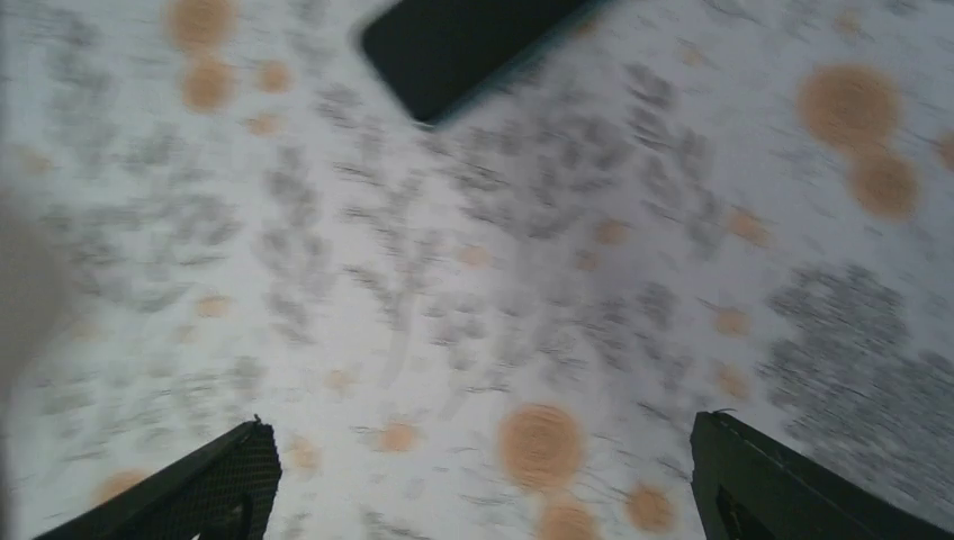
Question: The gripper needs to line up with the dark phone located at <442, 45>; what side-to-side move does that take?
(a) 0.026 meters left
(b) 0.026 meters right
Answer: a

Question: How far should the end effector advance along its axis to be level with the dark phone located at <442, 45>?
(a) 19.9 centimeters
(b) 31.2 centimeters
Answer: a

